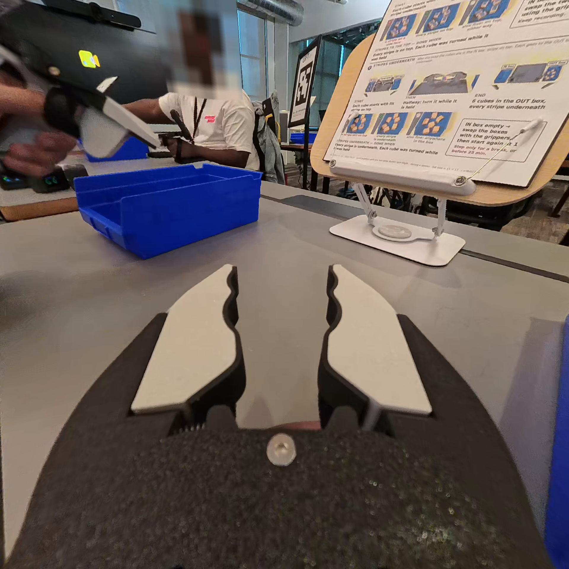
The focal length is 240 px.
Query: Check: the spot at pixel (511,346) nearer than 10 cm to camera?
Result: no
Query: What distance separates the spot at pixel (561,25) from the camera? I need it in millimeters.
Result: 263 mm
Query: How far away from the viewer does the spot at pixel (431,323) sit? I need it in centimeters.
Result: 27.2 cm
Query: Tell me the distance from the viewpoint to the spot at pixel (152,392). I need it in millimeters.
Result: 64 mm
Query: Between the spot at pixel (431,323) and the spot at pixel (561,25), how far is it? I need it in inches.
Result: 14.1 in
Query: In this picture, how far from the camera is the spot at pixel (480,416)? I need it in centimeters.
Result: 5.9 cm
